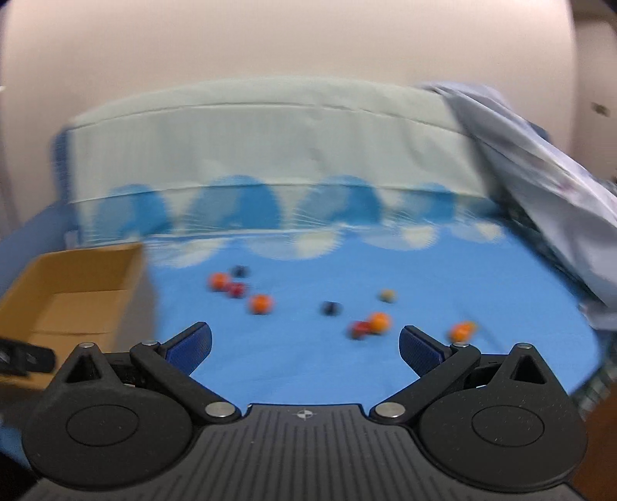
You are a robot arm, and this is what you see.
(1) If I'm looking through this camera, how far away is the bare wall near <270, 39>? A rough figure will do. Say it as you would aloud.
Solution: Seventy centimetres
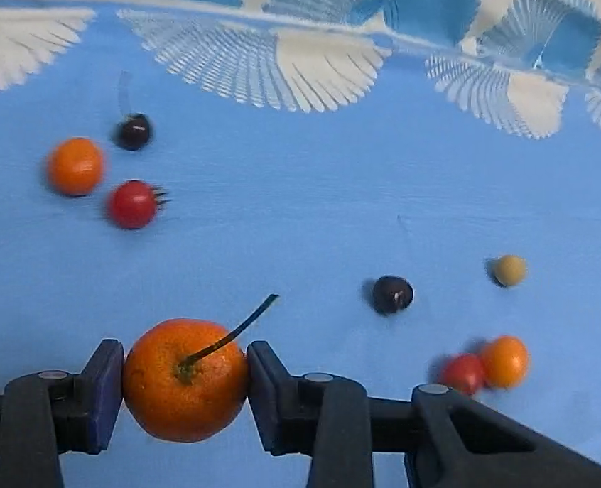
(2) If I'm looking through this camera, how far away is the red cherry tomato near <132, 204>? A rough figure will do. Say it as you would aloud.
Solution: Thirty-two centimetres
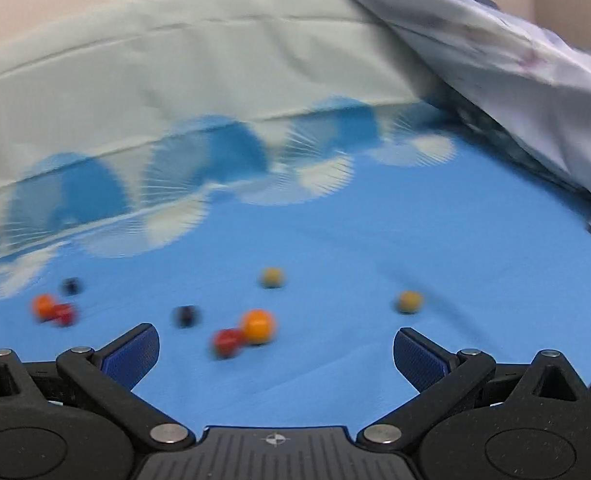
(3) If I'm looking through this camera, how far away is the surface at <438, 108>? A rough figure will do. Say it as you would aloud.
Solution: Eighty-six centimetres
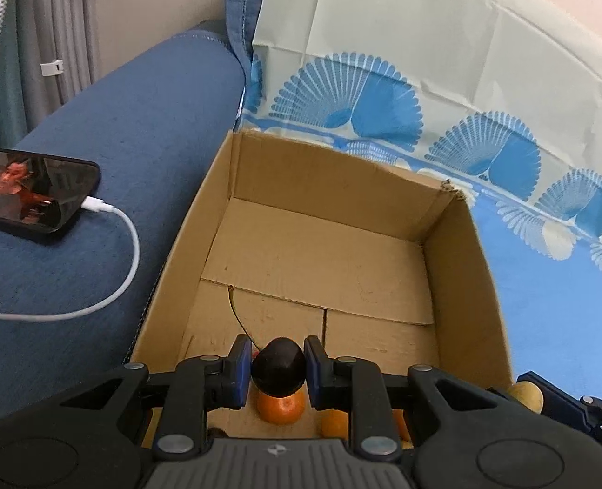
(4) If I'm looking through this camera, how far away is the phone near <17, 192>? A rough figure will do. Say it as you would aloud.
Solution: Nineteen centimetres
